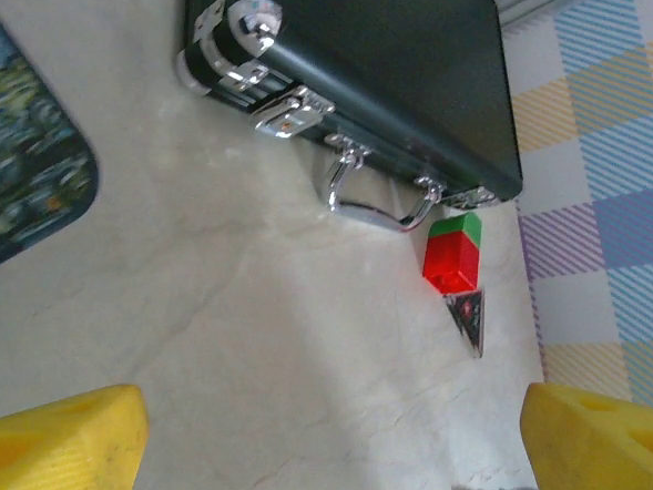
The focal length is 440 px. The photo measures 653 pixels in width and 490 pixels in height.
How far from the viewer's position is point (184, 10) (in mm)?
223

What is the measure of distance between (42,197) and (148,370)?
4.10 inches

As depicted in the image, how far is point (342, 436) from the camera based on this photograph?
0.250m

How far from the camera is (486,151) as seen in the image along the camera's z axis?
0.322 metres

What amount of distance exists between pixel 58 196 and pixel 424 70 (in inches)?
9.06

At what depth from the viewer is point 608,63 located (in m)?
0.547

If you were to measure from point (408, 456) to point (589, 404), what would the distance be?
24.2 cm

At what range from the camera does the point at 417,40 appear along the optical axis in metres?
0.267

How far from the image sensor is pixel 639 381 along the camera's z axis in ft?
1.654

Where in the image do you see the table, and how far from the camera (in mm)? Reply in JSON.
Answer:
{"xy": [258, 342], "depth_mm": 220}

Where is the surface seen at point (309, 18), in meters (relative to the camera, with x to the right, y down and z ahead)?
(-0.007, -0.099, 0.189)

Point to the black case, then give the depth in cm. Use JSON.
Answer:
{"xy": [402, 77], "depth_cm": 24.5}

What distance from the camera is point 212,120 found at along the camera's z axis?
0.223m

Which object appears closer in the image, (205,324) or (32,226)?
(32,226)

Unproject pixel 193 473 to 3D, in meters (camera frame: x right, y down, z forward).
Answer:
(-0.056, 0.096, 0.182)

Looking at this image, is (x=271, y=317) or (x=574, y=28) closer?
(x=271, y=317)

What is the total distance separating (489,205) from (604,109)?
0.300 meters

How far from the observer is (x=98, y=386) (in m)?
0.162

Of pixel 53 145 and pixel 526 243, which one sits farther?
pixel 526 243
